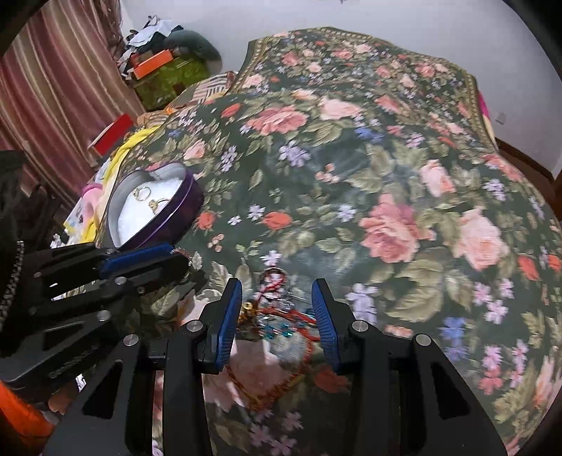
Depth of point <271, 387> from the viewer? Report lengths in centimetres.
10.6 centimetres.
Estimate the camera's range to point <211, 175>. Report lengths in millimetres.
Maybe 212 millimetres.
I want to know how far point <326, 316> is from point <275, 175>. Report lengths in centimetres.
Straight line: 13.1 centimetres.
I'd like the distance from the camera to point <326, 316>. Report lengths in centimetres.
The depth is 8.5 centimetres.
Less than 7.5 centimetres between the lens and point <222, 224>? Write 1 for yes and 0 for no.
0
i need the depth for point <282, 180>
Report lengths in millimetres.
180 millimetres from the camera.
